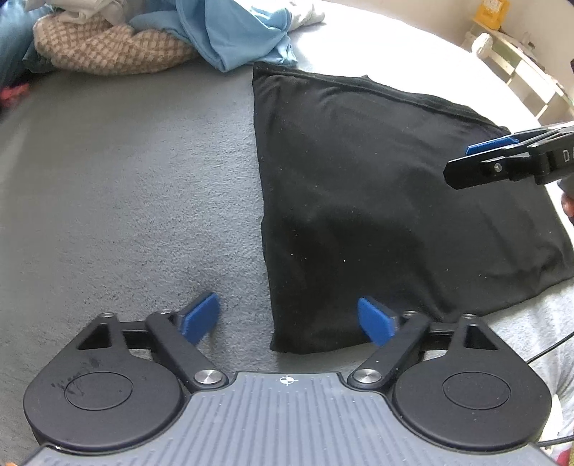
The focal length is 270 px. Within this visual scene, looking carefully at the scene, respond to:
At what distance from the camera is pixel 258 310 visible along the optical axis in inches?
5.63

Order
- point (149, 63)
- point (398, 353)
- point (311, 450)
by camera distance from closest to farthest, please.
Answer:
point (311, 450), point (398, 353), point (149, 63)

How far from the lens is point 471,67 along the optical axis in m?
0.536

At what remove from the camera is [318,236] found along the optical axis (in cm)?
16.4

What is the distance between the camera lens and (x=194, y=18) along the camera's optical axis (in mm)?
212

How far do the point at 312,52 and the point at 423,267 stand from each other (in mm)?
324

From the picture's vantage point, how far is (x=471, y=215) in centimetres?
21.2

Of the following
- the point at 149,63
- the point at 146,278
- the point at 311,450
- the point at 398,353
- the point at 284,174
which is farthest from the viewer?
the point at 149,63

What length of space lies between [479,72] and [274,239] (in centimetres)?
85.9

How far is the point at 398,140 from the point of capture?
0.764 feet

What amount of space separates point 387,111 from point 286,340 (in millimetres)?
250

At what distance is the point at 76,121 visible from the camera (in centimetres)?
19.1

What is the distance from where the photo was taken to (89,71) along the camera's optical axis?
8.19 inches

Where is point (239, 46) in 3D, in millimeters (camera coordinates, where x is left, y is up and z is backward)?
(54, 211, -248)

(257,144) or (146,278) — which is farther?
(257,144)

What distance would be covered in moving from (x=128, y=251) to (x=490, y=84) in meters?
0.872

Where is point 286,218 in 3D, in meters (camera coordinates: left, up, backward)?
(0.000, 0.009, -0.163)

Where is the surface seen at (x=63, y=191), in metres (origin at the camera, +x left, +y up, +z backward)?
(0.175, 0.033, -0.154)

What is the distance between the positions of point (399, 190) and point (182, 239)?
6.56 inches

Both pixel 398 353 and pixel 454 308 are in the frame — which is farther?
pixel 454 308

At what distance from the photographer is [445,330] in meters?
0.077

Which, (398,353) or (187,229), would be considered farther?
(187,229)

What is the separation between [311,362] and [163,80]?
296 millimetres
